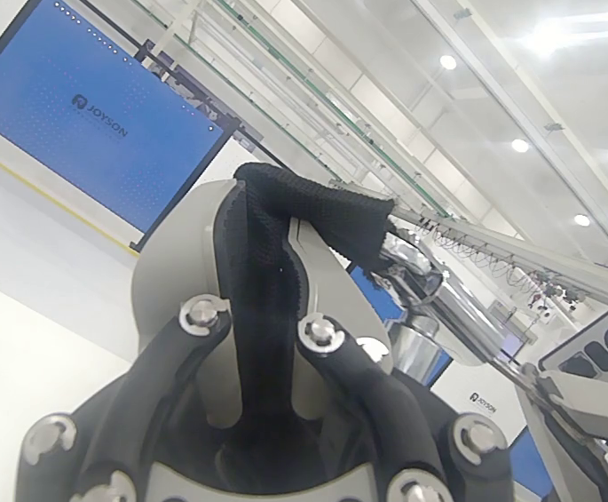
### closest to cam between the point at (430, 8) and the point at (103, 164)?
point at (103, 164)

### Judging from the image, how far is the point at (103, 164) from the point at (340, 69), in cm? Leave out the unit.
412

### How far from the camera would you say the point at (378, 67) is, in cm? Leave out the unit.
527

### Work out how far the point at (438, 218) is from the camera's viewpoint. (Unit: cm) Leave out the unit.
629

